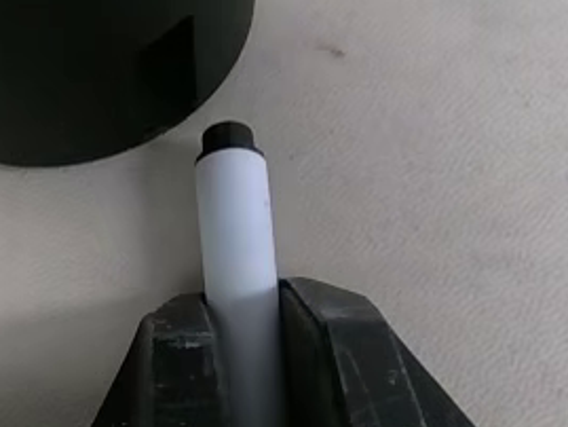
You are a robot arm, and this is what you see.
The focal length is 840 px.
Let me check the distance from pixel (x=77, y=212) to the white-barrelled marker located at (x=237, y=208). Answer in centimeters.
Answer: They're about 3.0 cm apart.
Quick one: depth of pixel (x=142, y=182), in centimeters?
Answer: About 11.9 cm.
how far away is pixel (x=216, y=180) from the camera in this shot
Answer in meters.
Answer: Maybe 0.099 m.
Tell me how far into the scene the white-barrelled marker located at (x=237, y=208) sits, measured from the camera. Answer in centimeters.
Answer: 9.7 cm, roughly.
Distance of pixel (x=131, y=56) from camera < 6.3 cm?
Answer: No.
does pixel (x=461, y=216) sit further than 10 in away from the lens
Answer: No.
